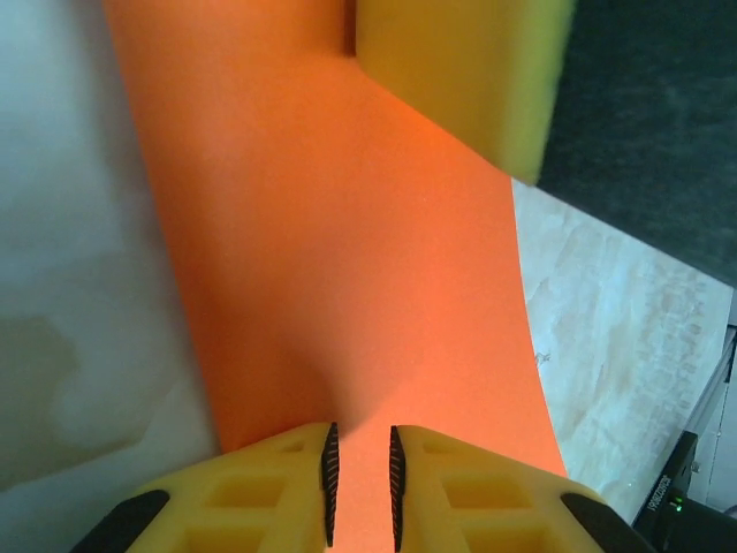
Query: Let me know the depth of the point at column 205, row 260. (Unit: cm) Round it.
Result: Roughly 7 centimetres.
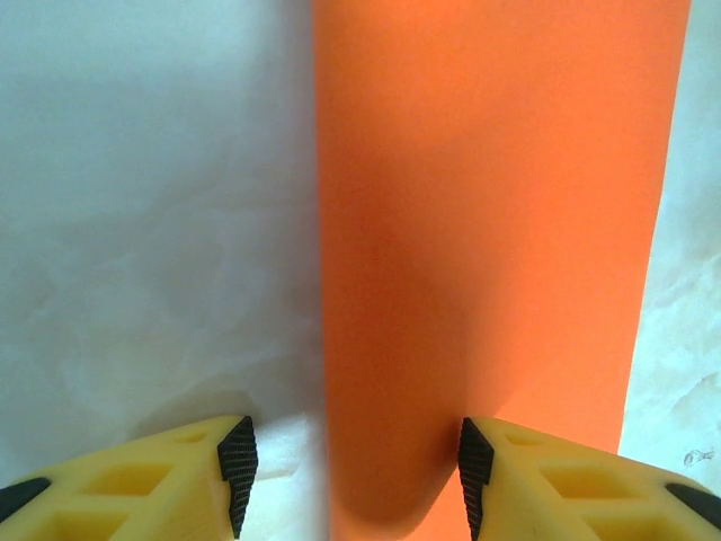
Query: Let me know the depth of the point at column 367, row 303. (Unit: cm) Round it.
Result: Roughly 9 centimetres.
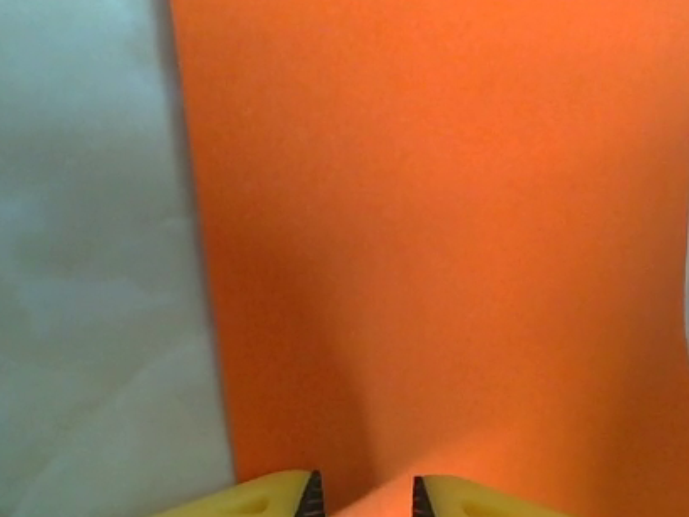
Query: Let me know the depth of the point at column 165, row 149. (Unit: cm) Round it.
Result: Roughly 7 centimetres.
